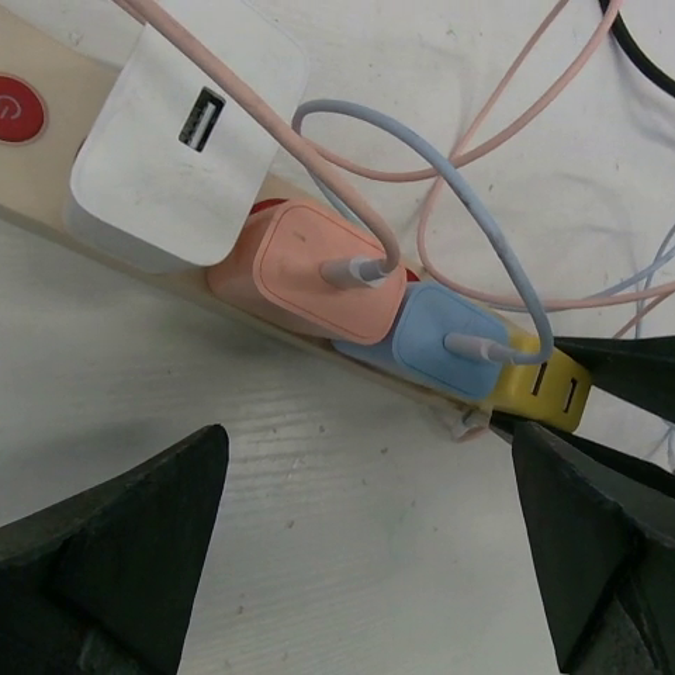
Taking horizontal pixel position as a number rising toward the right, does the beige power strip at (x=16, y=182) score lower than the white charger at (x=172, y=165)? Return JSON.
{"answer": "yes"}
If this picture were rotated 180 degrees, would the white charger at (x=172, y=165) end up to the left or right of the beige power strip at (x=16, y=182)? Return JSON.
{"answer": "left"}
